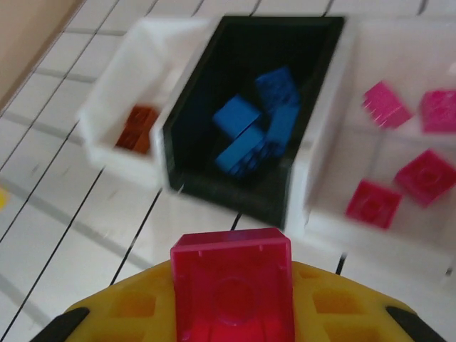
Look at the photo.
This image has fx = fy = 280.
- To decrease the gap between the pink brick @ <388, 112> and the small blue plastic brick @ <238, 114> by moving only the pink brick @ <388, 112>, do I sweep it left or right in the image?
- Left.
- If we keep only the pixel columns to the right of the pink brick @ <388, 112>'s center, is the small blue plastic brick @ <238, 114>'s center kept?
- No.
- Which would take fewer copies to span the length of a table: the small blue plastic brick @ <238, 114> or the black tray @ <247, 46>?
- The black tray.
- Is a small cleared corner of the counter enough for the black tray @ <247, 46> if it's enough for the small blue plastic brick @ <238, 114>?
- No.
